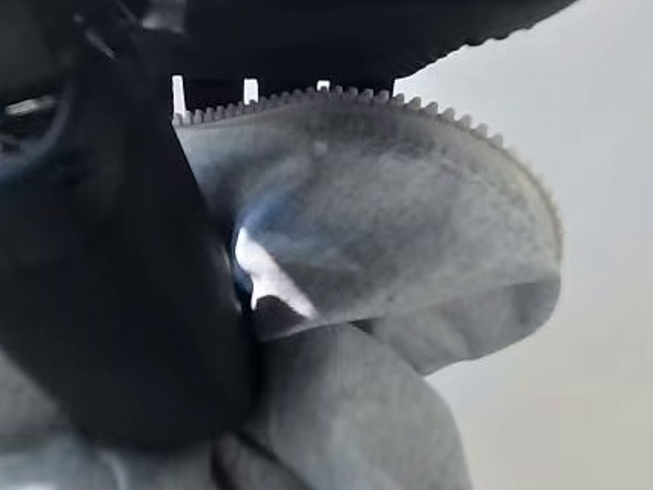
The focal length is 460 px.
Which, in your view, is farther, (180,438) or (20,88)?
(180,438)

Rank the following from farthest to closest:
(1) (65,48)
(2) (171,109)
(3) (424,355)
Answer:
1. (3) (424,355)
2. (2) (171,109)
3. (1) (65,48)

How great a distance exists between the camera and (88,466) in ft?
0.263

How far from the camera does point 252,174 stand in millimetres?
79

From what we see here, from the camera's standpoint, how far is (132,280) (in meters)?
0.065

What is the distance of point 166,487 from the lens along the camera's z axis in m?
0.082

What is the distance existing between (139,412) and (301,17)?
69 millimetres

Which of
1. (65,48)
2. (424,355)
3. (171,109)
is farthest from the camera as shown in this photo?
(424,355)

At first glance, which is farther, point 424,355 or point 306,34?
point 424,355

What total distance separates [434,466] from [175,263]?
0.227ft

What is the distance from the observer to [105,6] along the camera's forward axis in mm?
50

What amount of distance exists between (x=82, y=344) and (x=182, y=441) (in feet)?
0.090

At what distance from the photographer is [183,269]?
0.229 feet

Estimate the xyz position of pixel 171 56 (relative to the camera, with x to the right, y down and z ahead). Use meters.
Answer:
(-0.023, -0.028, 0.064)

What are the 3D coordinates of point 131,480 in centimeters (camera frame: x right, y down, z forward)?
(-3.5, 4.2, 8.1)

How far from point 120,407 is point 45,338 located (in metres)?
0.019

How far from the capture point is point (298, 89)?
0.080 meters

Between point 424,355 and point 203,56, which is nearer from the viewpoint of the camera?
point 203,56

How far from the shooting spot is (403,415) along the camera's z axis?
0.317ft

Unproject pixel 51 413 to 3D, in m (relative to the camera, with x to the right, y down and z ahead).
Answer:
(-0.051, 0.031, 0.081)

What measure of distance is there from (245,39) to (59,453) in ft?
0.259

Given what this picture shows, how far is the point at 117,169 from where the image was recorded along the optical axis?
5.7 cm
